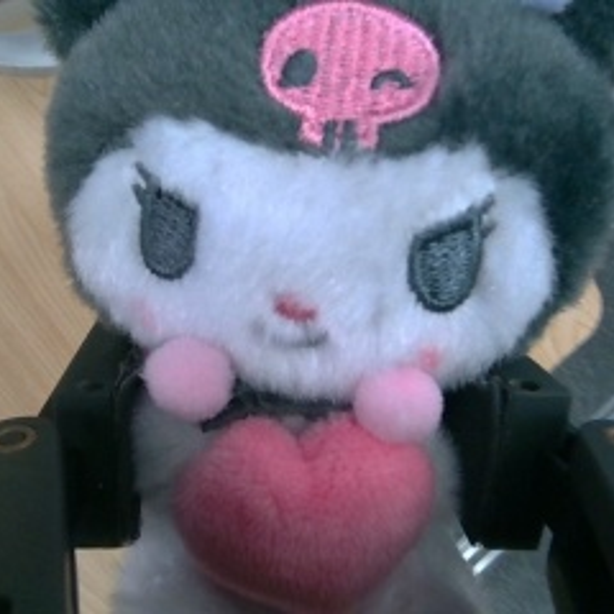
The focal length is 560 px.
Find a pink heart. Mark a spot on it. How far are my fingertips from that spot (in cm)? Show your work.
Where the fingertips would meet: pixel (278, 339), depth ≈ 11.2 cm
Pink heart: pixel (300, 510), depth ≈ 6.7 cm
Forward = object depth - fingertip depth = 6.7 - 11.2 = -4.5 cm
Right of the fingertips ≈ -0.1 cm
Down from the fingertips ≈ 1.8 cm
Total distance = √(forward² + right² + down²) = √((-4.5)² + (-0.1)² + 1.8²) = 4.8 cm
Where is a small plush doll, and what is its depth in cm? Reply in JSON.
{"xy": [331, 159], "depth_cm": 6.2}
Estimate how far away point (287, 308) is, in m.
0.068
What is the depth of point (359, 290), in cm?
6.7
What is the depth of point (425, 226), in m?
0.064
